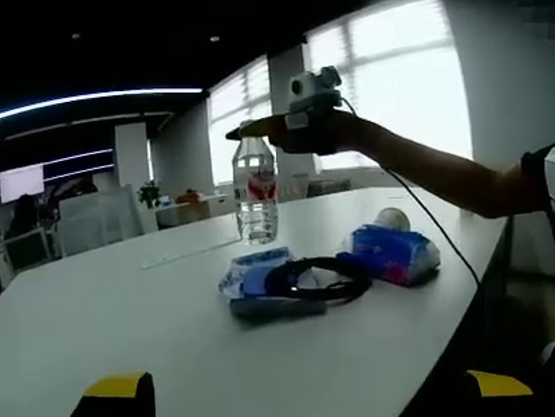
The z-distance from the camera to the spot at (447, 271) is 33.9 centimetres.
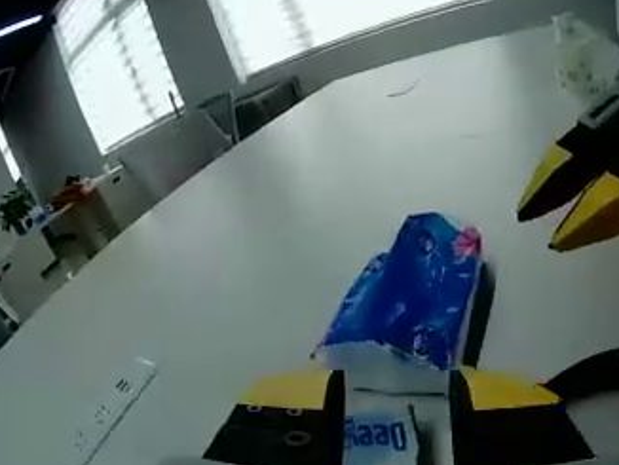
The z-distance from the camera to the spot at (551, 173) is 18.4 centimetres.
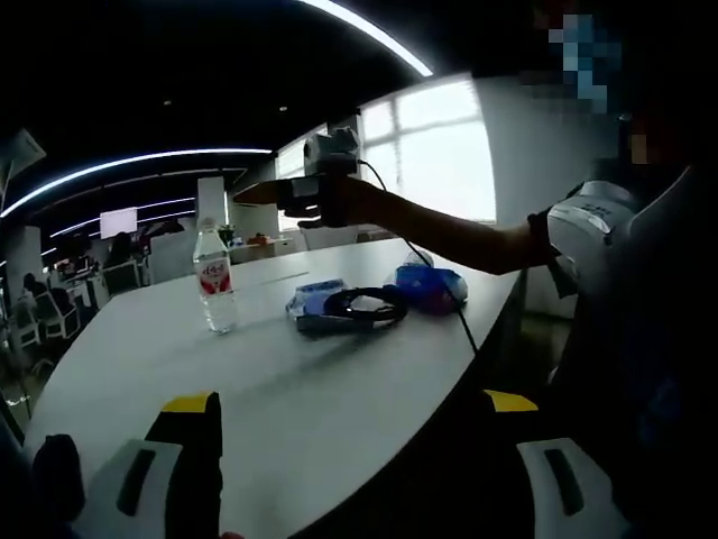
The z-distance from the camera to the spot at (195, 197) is 488.6 centimetres.
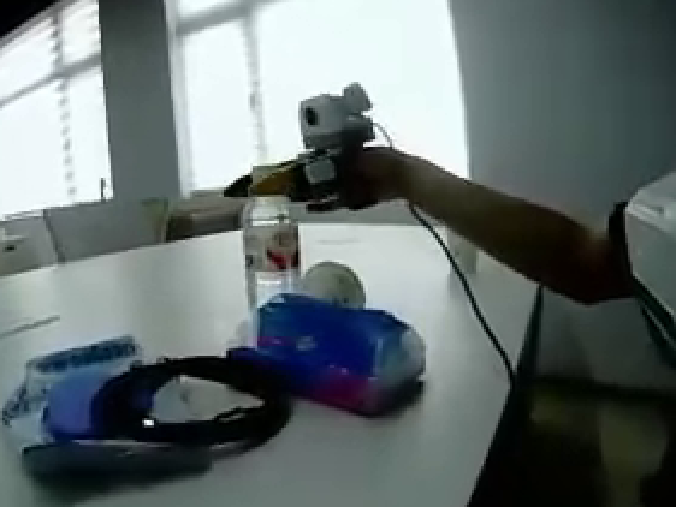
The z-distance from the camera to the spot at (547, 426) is 202.2 centimetres.
